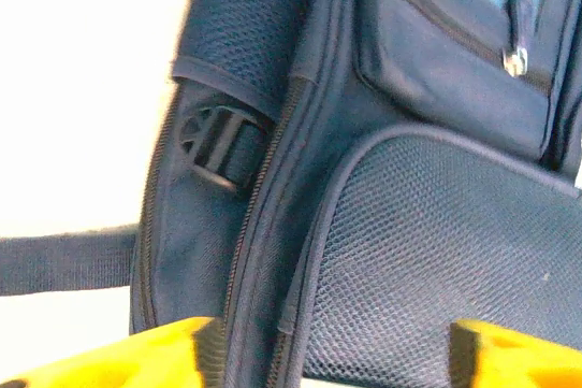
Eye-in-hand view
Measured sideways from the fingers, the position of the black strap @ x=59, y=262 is 119 mm left.
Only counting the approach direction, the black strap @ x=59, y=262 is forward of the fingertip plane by 76 mm.
